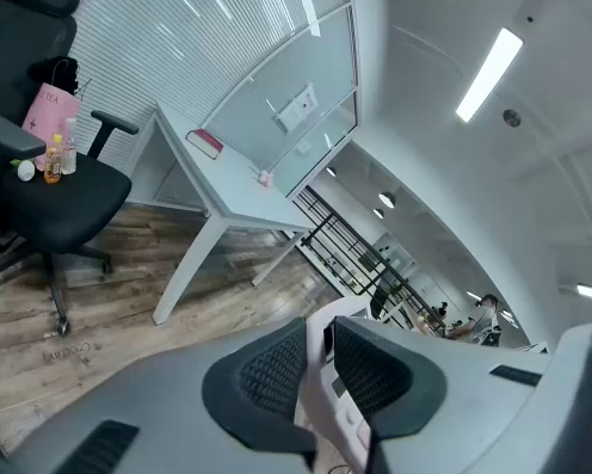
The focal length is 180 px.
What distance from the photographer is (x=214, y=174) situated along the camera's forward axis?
27.29 inches

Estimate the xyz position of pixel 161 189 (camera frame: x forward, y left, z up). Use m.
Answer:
(1.389, 1.181, 0.406)

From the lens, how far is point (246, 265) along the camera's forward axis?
1864 mm

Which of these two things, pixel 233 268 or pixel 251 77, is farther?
pixel 233 268

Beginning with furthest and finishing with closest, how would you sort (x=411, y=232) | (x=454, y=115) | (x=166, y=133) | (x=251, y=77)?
(x=411, y=232) > (x=454, y=115) > (x=251, y=77) > (x=166, y=133)

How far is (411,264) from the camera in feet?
13.560

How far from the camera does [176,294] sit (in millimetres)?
736

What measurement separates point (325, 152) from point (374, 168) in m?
2.144

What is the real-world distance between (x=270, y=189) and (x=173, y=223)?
36.68 inches

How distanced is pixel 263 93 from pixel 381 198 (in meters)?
3.847

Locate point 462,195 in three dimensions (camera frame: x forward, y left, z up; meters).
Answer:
(2.321, -2.858, 0.727)

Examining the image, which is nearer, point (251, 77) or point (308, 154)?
point (251, 77)

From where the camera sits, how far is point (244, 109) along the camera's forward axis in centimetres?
134.1

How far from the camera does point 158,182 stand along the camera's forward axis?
51.29 inches

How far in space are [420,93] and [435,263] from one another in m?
3.908

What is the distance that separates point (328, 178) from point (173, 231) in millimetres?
4187

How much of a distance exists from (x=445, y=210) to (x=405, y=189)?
802 millimetres

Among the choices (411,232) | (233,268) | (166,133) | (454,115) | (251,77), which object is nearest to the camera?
(166,133)

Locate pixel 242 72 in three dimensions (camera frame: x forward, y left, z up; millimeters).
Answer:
(1048, 428, 1213)

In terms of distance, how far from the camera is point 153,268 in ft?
3.380

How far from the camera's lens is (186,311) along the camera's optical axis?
1004 mm

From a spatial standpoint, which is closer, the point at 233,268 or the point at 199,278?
the point at 199,278

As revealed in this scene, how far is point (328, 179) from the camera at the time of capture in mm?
4779
